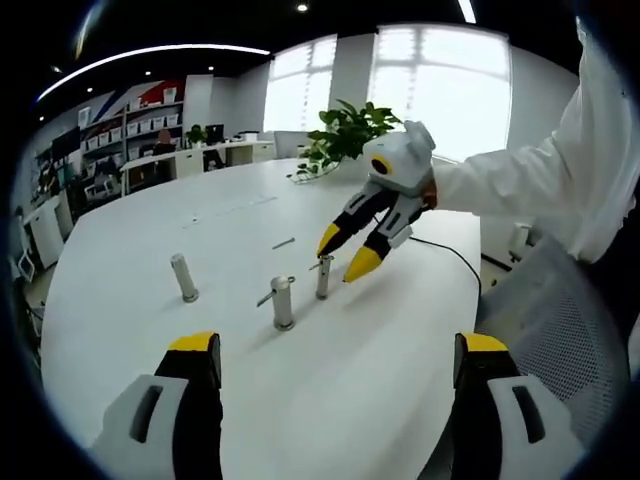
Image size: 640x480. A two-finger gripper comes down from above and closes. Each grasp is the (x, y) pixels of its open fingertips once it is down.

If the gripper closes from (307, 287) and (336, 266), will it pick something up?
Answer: Yes

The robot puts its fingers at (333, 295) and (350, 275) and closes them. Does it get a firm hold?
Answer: No

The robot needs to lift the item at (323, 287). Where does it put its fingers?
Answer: [[304, 280], [343, 273]]

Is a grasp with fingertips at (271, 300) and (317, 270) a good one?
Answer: No

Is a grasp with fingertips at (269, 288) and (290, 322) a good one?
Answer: Yes

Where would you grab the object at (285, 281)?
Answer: [[248, 326], [303, 289]]

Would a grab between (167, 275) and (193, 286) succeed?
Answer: Yes

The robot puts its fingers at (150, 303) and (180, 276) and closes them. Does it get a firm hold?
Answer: No

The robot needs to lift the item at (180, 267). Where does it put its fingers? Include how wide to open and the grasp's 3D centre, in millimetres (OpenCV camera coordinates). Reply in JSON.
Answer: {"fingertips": [[172, 288], [192, 266]], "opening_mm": 49, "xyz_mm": [-196, 43, 222]}

